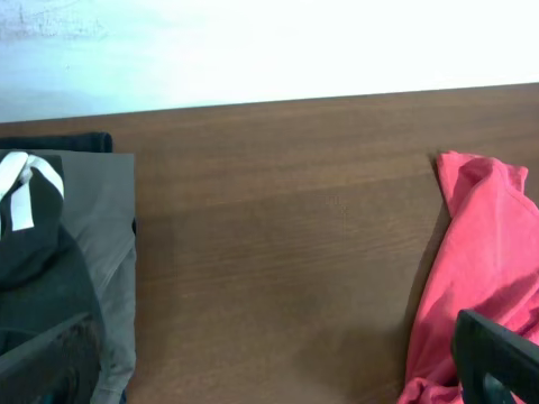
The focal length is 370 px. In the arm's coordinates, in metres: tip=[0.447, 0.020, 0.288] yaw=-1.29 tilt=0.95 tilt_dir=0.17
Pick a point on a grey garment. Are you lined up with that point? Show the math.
Grey garment: at (99, 205)
Where the gripper would land if lowered vertically: (227, 376)
Offset right in the picture ≈ -0.129 m
Offset up in the picture ≈ 0.136 m
Picture right, in the arm's axes = (cos(yaw), sin(yaw)) = (cos(-1.29), sin(-1.29)) = (0.277, -0.961)
Picture up, in the arm's axes = (-sin(yaw), cos(yaw)) = (0.961, 0.277)
Move = offset right * picture right + offset up * picture up = -0.129 * (0.277, -0.961) + 0.136 * (0.961, 0.277) = (0.095, 0.162) m
Goal = tip + move = (0.447, 0.020) + (0.095, 0.162) = (0.542, 0.182) m
Distance to move = sqrt(0.095^2 + 0.162^2) = 0.188 m
Lined up (within 0.02 m)? 0.188 >= 0.02, so no
